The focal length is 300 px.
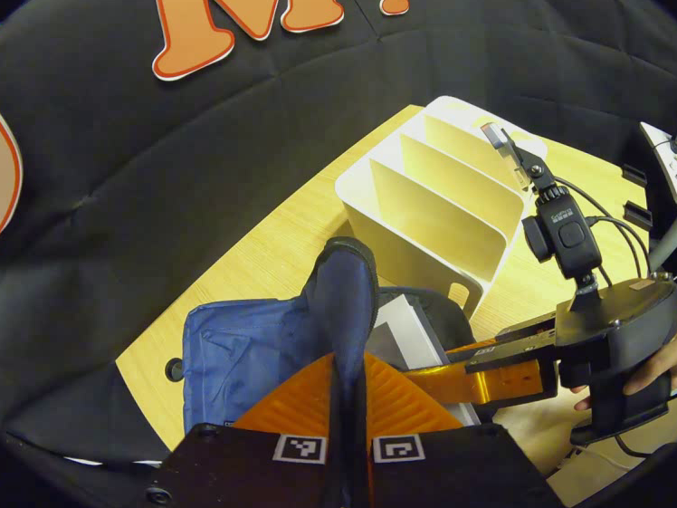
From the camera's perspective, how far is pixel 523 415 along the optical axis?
0.286 m

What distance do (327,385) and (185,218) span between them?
0.417 m

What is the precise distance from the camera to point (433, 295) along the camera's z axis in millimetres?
359

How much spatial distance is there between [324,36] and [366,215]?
1.290 ft

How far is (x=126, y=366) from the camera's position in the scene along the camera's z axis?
17.81 inches

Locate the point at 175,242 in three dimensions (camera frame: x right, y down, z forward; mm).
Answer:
(-279, -20, 438)

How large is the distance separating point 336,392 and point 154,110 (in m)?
0.385

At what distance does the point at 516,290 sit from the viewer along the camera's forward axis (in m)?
0.402

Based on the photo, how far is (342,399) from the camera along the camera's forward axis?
0.349ft

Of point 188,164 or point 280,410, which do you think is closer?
point 280,410

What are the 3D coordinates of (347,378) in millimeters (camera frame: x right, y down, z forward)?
(4, 65, 123)

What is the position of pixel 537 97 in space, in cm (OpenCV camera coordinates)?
(79.4, -68.9, 78.1)

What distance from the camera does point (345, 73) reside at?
492 mm

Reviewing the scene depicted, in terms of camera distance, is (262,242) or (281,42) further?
(262,242)

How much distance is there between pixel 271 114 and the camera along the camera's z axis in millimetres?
432

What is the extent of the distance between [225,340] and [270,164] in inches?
14.28

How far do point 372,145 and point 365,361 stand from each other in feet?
2.232

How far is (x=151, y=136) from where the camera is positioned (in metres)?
0.287

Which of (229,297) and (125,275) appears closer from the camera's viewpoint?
(125,275)

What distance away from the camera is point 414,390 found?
107 mm

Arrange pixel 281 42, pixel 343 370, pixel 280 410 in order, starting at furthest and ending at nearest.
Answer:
pixel 281 42 → pixel 343 370 → pixel 280 410

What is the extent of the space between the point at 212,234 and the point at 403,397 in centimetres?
49.1

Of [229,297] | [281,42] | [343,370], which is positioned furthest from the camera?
[229,297]
